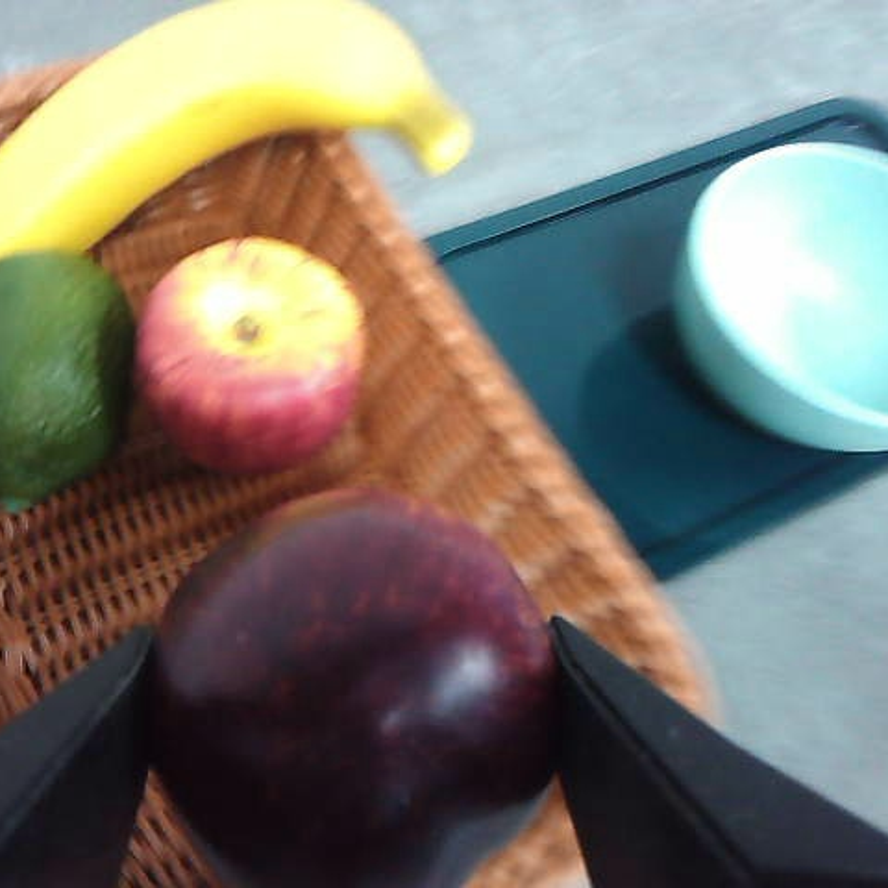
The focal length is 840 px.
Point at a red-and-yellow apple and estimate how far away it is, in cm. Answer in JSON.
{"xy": [252, 354], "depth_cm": 23.9}
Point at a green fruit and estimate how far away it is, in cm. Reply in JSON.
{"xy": [32, 376], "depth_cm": 24.2}
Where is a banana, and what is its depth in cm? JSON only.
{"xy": [176, 130], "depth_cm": 26.6}
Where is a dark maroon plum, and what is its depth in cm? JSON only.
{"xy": [354, 683], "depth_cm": 9.8}
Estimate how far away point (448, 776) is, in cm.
9.7
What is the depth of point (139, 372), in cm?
24.4
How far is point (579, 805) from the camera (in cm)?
10.9
